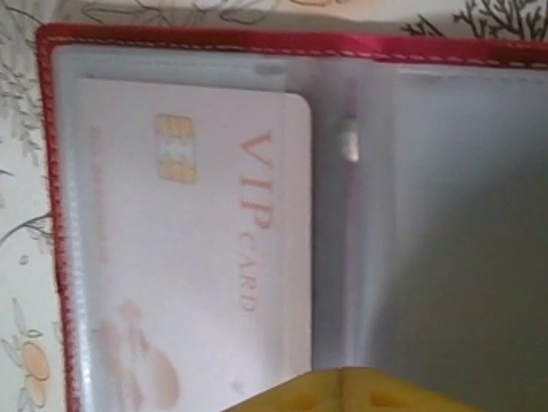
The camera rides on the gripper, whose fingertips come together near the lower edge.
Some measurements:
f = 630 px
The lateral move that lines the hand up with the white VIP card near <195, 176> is 2.7 cm left.
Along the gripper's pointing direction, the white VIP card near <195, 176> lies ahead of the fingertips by 3.5 cm.
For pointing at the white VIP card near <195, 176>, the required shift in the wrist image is up.
